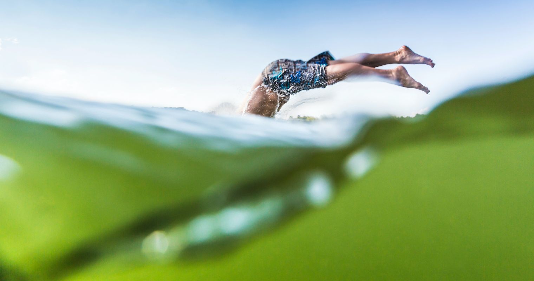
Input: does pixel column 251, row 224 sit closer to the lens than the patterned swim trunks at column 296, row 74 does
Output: yep
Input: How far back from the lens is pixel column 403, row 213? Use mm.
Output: 631 millimeters
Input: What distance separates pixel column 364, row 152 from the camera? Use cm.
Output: 68.0 centimeters
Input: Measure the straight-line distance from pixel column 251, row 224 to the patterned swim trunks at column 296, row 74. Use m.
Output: 1.609 meters
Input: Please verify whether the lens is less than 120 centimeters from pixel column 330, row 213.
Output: yep
